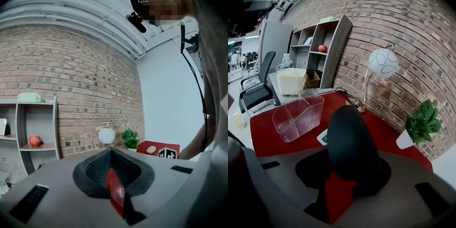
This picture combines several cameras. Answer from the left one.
**the red table seen at (157, 144) or the globe lamp seen at (107, 134) nearer to camera
Tell me briefly.**
The globe lamp, by the look of it.

**the brick wall seen at (56, 66) or the potted plant seen at (130, 138) nearer to camera
Tell me briefly.**
The brick wall, by the look of it.

**the spot at pixel (165, 100) or the spot at pixel (61, 120) nearer to camera
Tell me briefly.**
The spot at pixel (61, 120), by the look of it.

**the spot at pixel (77, 119) or the spot at pixel (102, 126) nearer to camera
Tell me briefly.**
The spot at pixel (77, 119), by the look of it.

**the spot at pixel (149, 115) or the spot at pixel (104, 155) nearer to camera
Tell me briefly.**
The spot at pixel (104, 155), by the look of it.

**How far apart, point to point, are the red table seen at (157, 144) and the brick wall seen at (56, 66)? In inches, please. Tell me briefly.**
About 64.4 inches apart.

